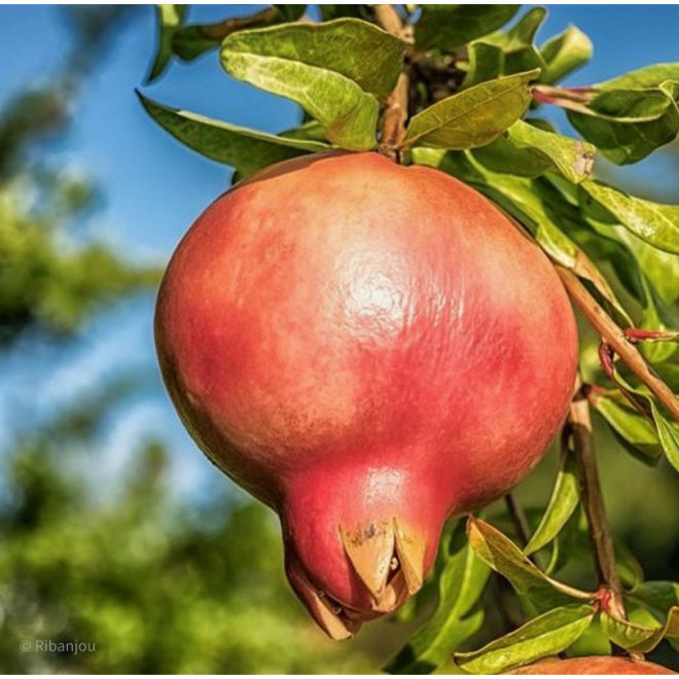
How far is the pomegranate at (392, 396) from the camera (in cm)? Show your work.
Edges: (200, 213), (432, 564)
Physical size: about 7.7 cm
Apparent size = sqrt((432 - 200)^2 + (564 - 213)^2) = 421 px
Focal length: about 5080 px
Depth = focal length * physical size / apparent size = 5080 * 7.7 / 421 = 92.9 cm
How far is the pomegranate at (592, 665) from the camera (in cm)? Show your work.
Edges: (504, 672), (678, 672)
Physical size: about 3.3 cm
Apparent size = 678 - 504 = 174 px
Depth = focal length * physical size / apparent size = 5080 * 3.3 / 174 = 96.3 cm
